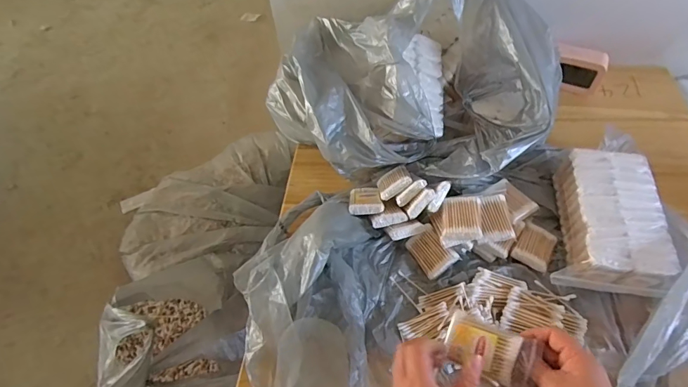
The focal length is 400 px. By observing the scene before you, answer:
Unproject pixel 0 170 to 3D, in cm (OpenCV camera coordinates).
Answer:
(-123.5, -8.3, 146.8)

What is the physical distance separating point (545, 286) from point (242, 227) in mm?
799

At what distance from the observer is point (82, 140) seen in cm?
153.5

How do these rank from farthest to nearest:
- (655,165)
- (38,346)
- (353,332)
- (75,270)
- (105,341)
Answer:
(75,270) > (38,346) > (105,341) > (655,165) > (353,332)

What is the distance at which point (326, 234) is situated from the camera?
569 millimetres

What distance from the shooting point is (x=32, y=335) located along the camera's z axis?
1099 millimetres

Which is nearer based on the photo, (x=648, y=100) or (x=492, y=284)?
(x=492, y=284)

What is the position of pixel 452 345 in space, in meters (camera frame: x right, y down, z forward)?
(0.119, 0.166, 0.436)

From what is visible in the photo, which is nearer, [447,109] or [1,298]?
[447,109]

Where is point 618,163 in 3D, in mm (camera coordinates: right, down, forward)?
(433, -47, 624)

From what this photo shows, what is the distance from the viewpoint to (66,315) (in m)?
1.128

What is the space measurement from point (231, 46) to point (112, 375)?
150.8 cm

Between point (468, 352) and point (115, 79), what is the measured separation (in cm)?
180.3

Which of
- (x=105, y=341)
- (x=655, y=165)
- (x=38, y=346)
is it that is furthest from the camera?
(x=38, y=346)

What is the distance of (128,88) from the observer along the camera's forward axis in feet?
5.458

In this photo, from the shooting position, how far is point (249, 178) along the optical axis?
1.216 m

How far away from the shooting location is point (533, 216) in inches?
25.35

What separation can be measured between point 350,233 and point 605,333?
1.257ft

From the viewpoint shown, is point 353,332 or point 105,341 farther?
point 105,341

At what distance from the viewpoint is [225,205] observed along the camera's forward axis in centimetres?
117.8

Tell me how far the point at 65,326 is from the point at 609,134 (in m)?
1.375

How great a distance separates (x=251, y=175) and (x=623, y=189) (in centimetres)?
93.9

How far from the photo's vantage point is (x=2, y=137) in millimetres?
1564
